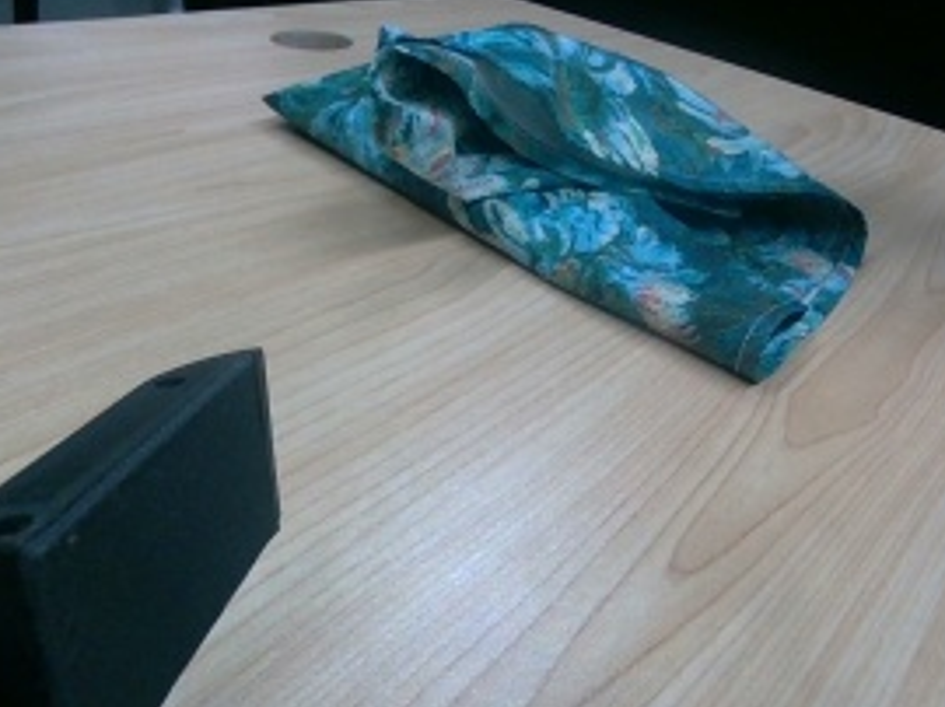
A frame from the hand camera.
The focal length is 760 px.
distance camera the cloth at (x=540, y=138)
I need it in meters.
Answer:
Around 0.273m
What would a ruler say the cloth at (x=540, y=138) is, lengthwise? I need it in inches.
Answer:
Around 7.2in
